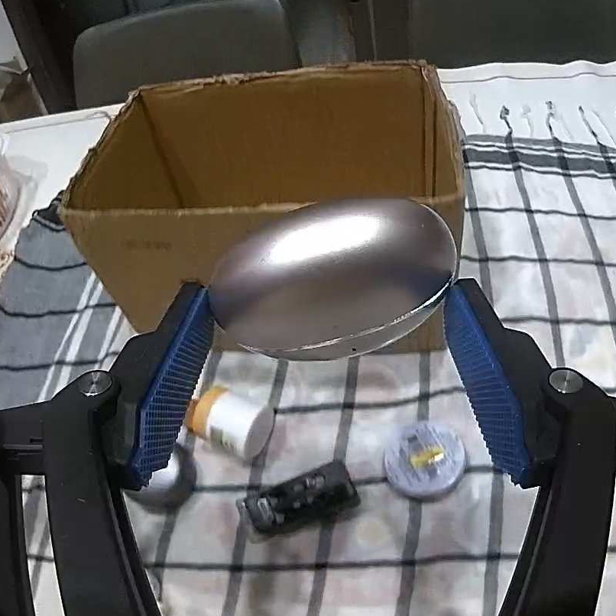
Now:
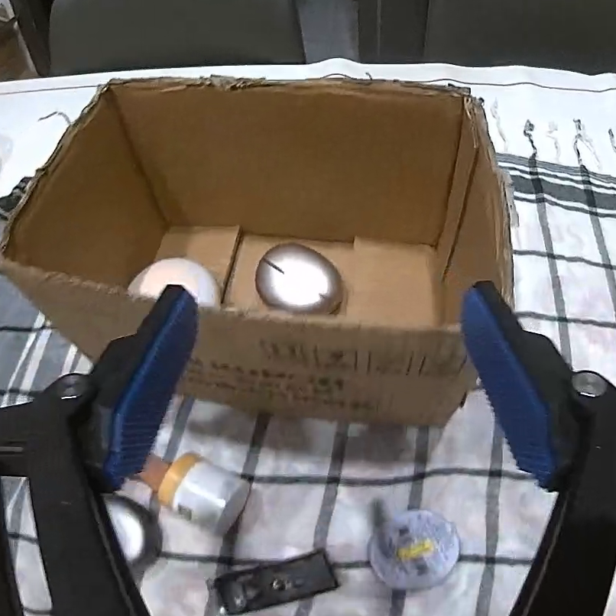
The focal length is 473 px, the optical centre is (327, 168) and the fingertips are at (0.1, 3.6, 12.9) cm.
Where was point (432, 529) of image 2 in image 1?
[438, 436]
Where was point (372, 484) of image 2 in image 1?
[383, 407]
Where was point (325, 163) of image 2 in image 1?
[318, 137]
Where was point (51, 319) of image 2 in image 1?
[101, 279]
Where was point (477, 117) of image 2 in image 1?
[432, 78]
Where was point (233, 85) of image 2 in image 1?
[241, 79]
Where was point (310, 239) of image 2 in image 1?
[311, 205]
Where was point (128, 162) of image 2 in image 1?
[155, 158]
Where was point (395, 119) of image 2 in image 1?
[370, 93]
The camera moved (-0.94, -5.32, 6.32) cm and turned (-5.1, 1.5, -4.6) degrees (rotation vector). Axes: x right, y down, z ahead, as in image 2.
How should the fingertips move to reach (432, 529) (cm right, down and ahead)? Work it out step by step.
Same point in image 1: (438, 436)
Lens distortion: too large to triangulate
Estimated depth ≈ 19.6 cm
Right of the camera ≈ 5.7 cm
Down from the camera ≈ 19.6 cm
Offset = (right, down, depth) − fingertips = (5.7, 19.6, 19.6) − (0.1, 3.6, 12.9) = (5.6, 16.0, 6.7) cm
Between the fingers? no
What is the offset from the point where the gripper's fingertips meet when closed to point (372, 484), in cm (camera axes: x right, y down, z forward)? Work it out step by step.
Same point in image 1: (383, 407)
Lens distortion: too large to triangulate
Estimated depth ≈ 23.3 cm
Right of the camera ≈ 2.7 cm
Down from the camera ≈ 18.7 cm
Offset = (right, down, depth) − fingertips = (2.7, 18.7, 23.3) − (0.1, 3.6, 12.9) = (2.6, 15.1, 10.4) cm
Between the fingers? no
